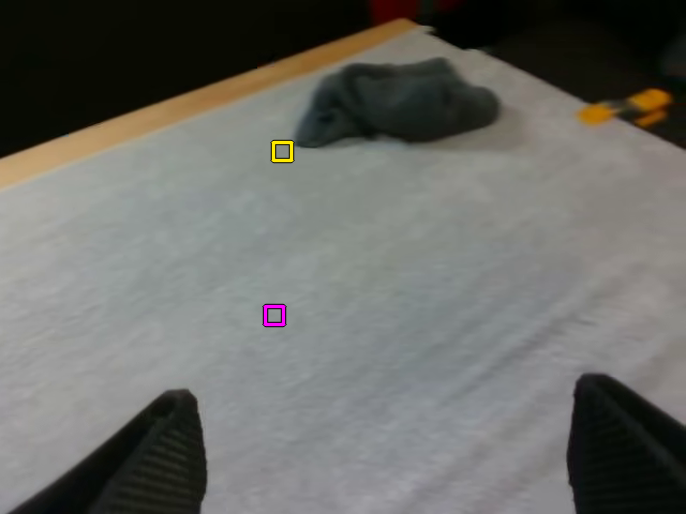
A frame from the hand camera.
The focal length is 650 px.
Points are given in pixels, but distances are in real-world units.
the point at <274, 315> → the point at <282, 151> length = 21.9 centimetres
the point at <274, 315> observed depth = 51.0 centimetres
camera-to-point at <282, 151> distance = 66.4 centimetres
